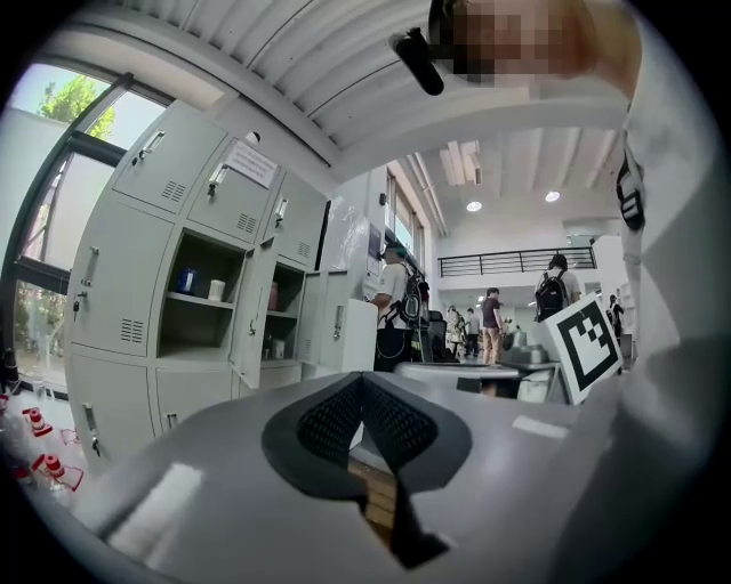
camera range gap the point at 490,179 over the point at 384,379: 3.68 meters.
the point at 378,350/the door at pixel 250,331 closer to camera: The door at pixel 250,331.
distance from camera to the point at 468,160: 3.44 meters.
distance from camera to the point at 411,135: 1.11 meters.
the point at 423,229 distance from viewpoint: 5.85 meters.
